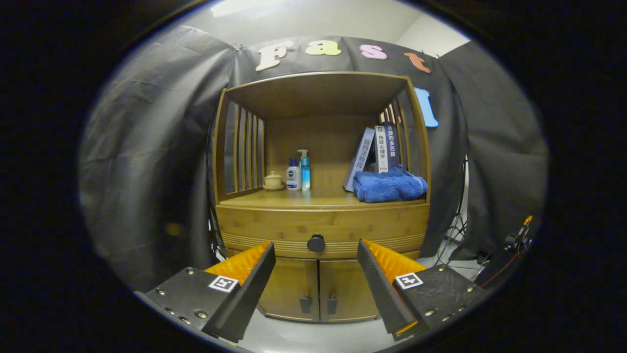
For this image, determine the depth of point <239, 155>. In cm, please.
49.3cm.

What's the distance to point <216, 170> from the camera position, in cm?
36.7cm.

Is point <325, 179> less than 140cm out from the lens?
Yes.

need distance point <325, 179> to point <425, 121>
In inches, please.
26.9in.

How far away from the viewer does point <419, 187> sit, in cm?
30.3cm.

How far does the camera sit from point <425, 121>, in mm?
685mm.

